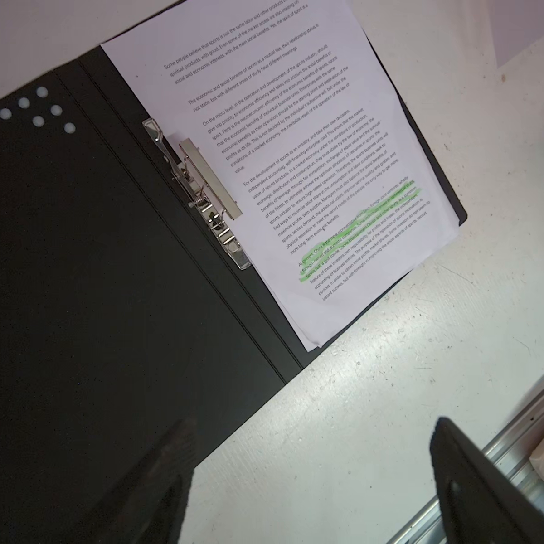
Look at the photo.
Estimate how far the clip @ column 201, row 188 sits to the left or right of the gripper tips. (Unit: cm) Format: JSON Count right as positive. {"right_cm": -8.2}
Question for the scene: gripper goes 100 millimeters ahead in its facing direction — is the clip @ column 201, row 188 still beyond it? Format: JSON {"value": true}
